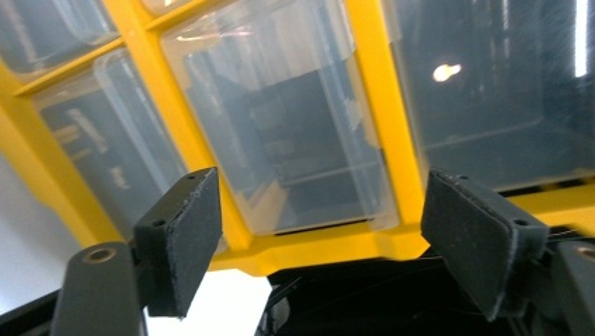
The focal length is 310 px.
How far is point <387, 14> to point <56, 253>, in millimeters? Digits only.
225

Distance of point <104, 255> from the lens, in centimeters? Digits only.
6.4

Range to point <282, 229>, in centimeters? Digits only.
16.6

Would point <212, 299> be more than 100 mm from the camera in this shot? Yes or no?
Yes

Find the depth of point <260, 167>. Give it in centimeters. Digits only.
15.3

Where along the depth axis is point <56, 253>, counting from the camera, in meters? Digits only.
0.187

